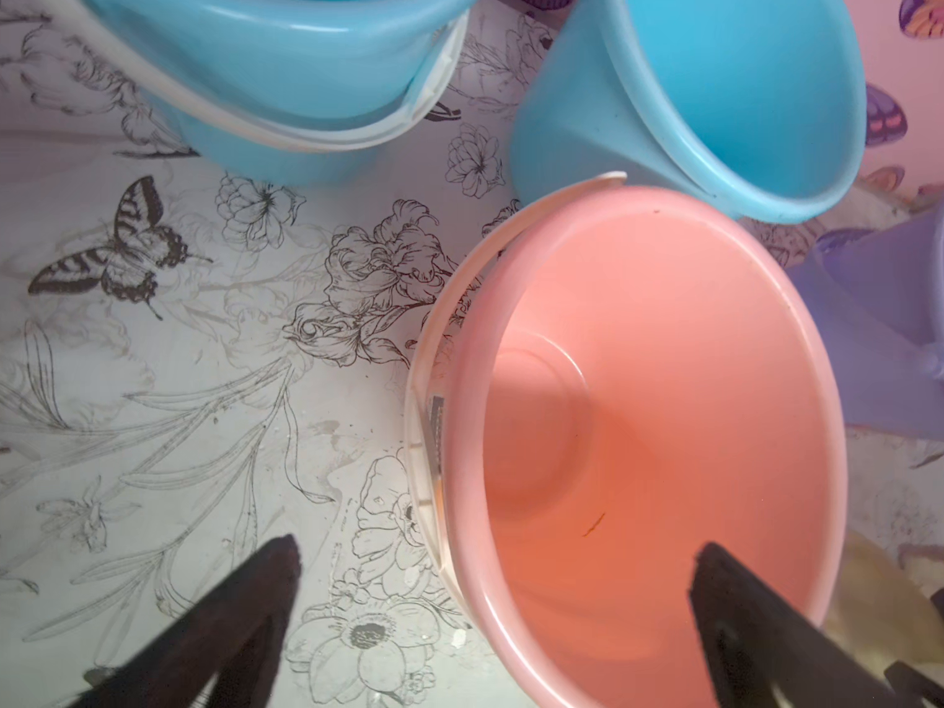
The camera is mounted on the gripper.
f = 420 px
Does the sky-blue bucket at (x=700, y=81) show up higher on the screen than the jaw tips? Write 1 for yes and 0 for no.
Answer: 1.
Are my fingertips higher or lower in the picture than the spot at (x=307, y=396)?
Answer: Lower.
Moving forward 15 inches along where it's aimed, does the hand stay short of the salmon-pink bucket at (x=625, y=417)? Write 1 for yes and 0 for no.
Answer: 0
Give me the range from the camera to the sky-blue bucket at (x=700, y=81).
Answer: 13.4 inches.
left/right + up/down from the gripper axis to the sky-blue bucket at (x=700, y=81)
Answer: Right by 6.6 inches / up by 4.1 inches.
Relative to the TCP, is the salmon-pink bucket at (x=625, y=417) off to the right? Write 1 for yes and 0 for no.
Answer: 1
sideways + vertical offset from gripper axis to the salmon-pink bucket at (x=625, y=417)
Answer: Right by 3.7 inches / down by 4.1 inches.
